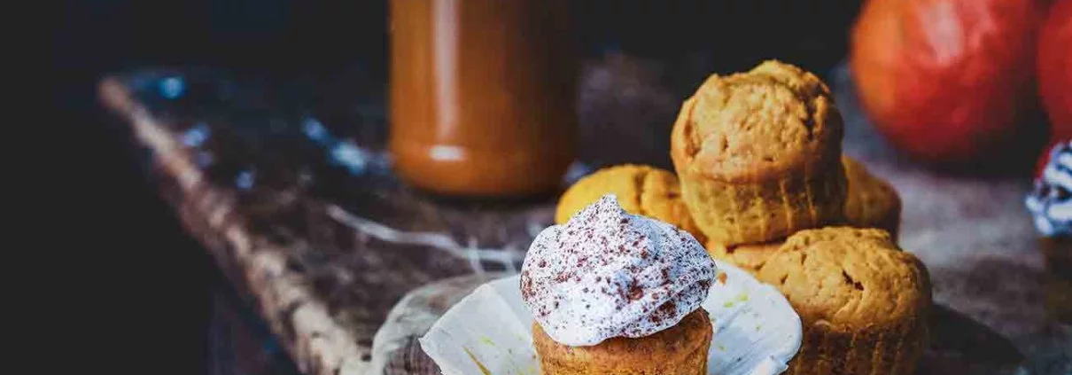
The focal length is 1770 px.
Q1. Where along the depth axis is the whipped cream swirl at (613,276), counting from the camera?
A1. Roughly 580 mm.

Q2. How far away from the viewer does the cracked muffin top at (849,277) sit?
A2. Roughly 633 mm.

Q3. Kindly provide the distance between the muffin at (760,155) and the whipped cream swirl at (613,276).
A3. Roughly 94 mm.

